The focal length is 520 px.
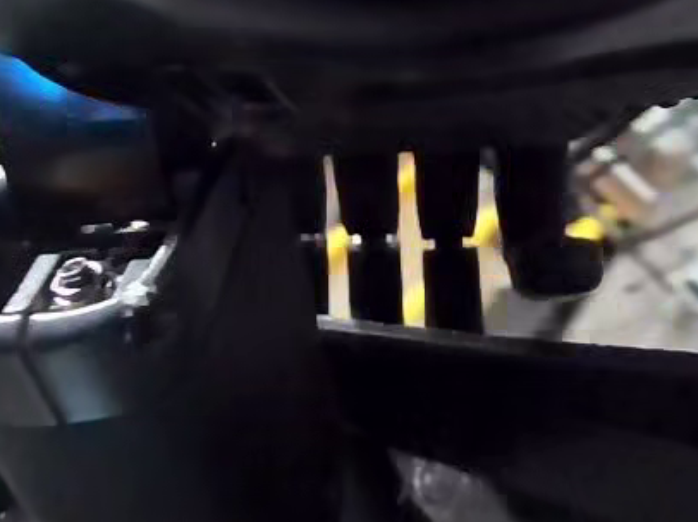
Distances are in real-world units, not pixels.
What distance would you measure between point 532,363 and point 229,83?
58 millimetres

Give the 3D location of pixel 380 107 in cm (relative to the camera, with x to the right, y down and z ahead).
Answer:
(0.4, -1.8, 6.0)

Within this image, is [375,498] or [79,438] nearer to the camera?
[79,438]

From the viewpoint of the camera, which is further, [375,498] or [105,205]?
[375,498]

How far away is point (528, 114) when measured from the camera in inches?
2.48

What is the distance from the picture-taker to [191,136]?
65 millimetres

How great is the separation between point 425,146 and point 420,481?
0.186 feet

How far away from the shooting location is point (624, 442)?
0.236 ft

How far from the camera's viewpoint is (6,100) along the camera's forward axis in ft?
0.209

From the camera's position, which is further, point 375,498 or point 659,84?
point 375,498

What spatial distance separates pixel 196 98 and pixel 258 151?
0.044 ft

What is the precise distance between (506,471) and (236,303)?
4.9cm

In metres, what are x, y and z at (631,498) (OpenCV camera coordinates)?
(0.039, 0.033, 0.074)

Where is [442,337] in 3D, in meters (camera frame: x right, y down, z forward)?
(0.016, 0.013, 0.088)

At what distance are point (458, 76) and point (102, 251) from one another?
48mm

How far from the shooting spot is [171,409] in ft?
0.214

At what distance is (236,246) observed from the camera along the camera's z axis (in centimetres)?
6.9

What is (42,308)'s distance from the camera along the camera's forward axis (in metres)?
0.059

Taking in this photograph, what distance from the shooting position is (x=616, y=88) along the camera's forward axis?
0.195ft

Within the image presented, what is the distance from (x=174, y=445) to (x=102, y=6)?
5.1 cm

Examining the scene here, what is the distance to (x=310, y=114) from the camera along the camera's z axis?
6.2cm
